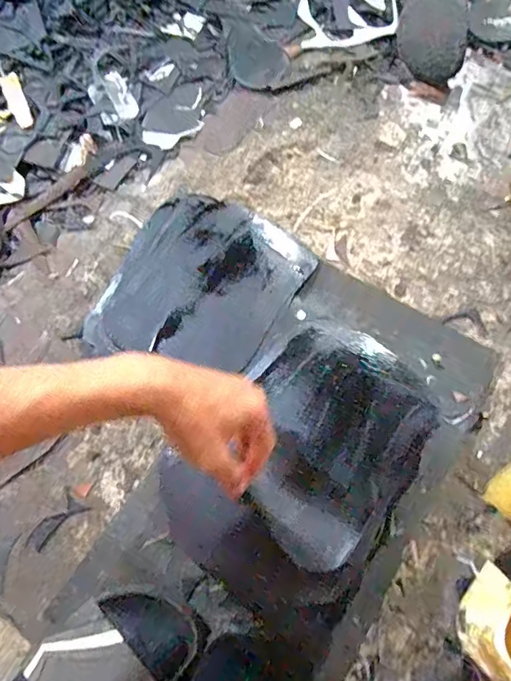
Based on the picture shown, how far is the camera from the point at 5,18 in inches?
30.95

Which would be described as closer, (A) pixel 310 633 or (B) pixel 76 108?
(A) pixel 310 633

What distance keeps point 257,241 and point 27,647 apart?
51.7cm

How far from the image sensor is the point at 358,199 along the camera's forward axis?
2.366 feet

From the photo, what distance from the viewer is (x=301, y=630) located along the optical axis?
0.54 meters

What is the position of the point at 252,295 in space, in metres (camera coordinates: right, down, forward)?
(-0.004, -0.059, 0.639)

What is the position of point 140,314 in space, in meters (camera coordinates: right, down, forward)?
(-0.144, -0.034, 0.625)

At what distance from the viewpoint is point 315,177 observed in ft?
2.40

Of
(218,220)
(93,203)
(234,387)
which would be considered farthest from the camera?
(93,203)

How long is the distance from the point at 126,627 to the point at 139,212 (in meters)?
0.51

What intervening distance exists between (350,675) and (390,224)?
543 millimetres

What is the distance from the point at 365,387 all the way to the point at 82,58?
694mm

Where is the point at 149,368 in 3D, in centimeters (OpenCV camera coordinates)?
(-7.6, 1.9, 36.3)

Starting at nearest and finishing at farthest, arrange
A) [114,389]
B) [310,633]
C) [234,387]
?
[114,389]
[234,387]
[310,633]

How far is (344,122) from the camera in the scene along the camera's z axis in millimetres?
757

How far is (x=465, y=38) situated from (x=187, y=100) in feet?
1.48

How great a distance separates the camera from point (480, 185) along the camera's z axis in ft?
2.36

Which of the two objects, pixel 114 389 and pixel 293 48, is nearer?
pixel 114 389

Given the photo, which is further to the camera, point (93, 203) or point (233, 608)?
point (93, 203)

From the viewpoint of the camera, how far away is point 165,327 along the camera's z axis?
613mm

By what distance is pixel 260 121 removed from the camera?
29.32 inches

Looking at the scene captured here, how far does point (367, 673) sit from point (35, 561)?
14.27 inches

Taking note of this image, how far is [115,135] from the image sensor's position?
775 mm
